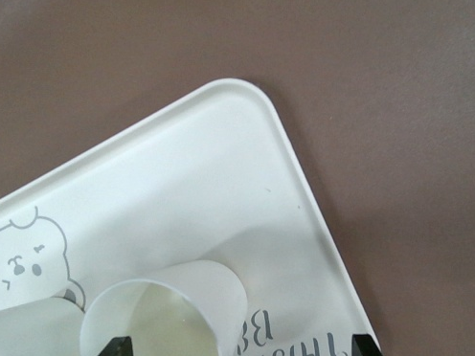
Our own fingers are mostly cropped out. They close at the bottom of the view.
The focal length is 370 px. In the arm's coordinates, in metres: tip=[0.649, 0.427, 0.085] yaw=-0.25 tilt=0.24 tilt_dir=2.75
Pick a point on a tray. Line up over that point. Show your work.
Tray: pixel (203, 181)
Going straight down, the gripper lands at: (279, 286)
Offset right in the picture ~ -0.050 m
Offset up in the picture ~ 0.070 m
Picture right, in the arm's axes = (cos(yaw), sin(yaw)) = (cos(-0.25), sin(-0.25)) = (0.969, -0.247)
Picture up, in the arm's axes = (-sin(yaw), cos(yaw)) = (0.247, 0.969)
Move = offset right * picture right + offset up * picture up = -0.050 * (0.969, -0.247) + 0.070 * (0.247, 0.969) = (-0.031, 0.080) m
Target = tip + move = (0.649, 0.427) + (-0.031, 0.080) = (0.618, 0.507) m
Distance to move = sqrt((-0.031)**2 + 0.080**2) = 0.086 m
Lined up before the move (within 0.02 m)? 0.086 >= 0.02, so no
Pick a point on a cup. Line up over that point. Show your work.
Cup: pixel (182, 314)
Going straight down, the gripper lands at: (279, 286)
Offset right in the picture ~ -0.065 m
Offset up in the picture ~ -0.021 m
Picture right, in the arm's axes = (cos(yaw), sin(yaw)) = (cos(-0.25), sin(-0.25)) = (0.969, -0.247)
Picture up, in the arm's axes = (-sin(yaw), cos(yaw)) = (0.247, 0.969)
Move = offset right * picture right + offset up * picture up = -0.065 * (0.969, -0.247) + (-0.021) * (0.247, 0.969) = (-0.068, -0.004) m
Target = tip + move = (0.649, 0.427) + (-0.068, -0.004) = (0.581, 0.423) m
Distance to move = sqrt((-0.068)**2 + (-0.004)**2) = 0.068 m
Lined up before the move (within 0.02 m)? 0.068 >= 0.02, so no
